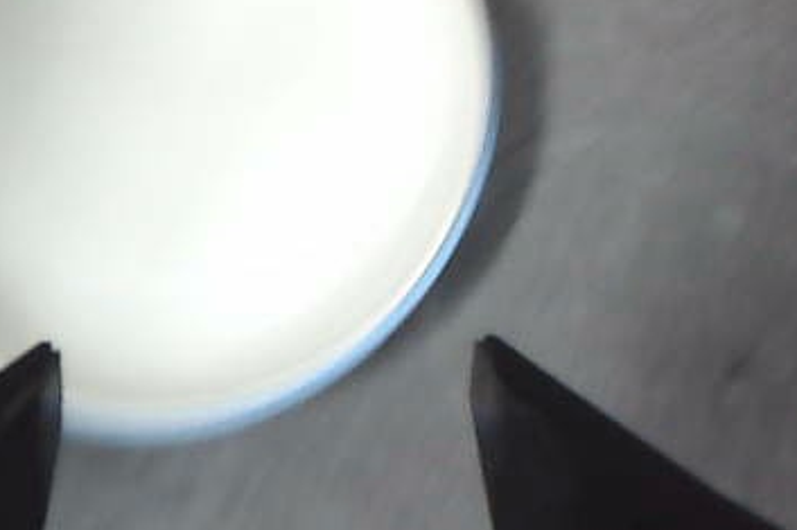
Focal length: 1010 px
Input: What lateral offset do the fingertips have to make up to be aligned with the blue plate seen at (468, 195)?
Output: right by 0.055m
Input: The gripper needs to line up with the white plate seen at (179, 111); what side-to-side move does that take?
Output: left by 0.028m
Input: I need the approach-axis distance from the fingertips to the blue plate seen at (468, 195).
Output: 0.146m
